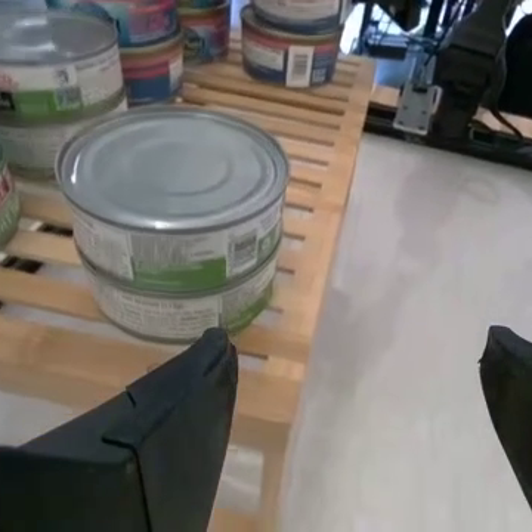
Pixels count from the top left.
### how much do we shift the wrist sideways to center the fingers on the bottom tin at [169, 318]
No need to be exact.
left: 7 cm

### What is the depth gap between the gripper fingertips and the bottom tin at [169, 318], along the approach direction only? No need to be exact.
about 8 cm

